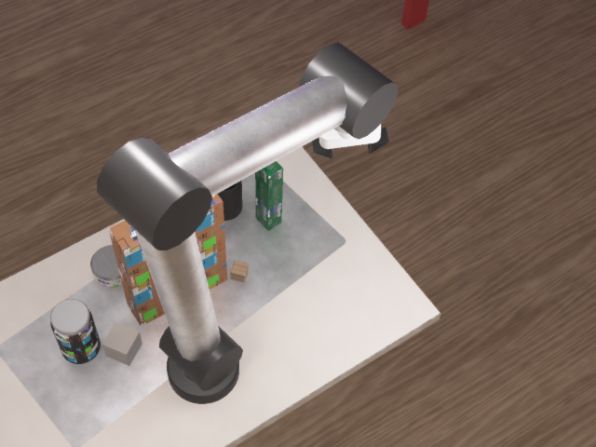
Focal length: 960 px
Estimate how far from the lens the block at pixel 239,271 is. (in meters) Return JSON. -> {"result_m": 2.0}
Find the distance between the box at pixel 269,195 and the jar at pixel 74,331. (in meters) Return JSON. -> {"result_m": 0.5}
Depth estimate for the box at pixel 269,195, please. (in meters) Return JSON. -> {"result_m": 1.9}
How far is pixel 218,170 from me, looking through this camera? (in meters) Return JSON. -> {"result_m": 1.3}
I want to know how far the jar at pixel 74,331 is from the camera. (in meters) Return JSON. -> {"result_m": 1.8}
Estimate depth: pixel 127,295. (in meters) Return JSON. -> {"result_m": 1.9}
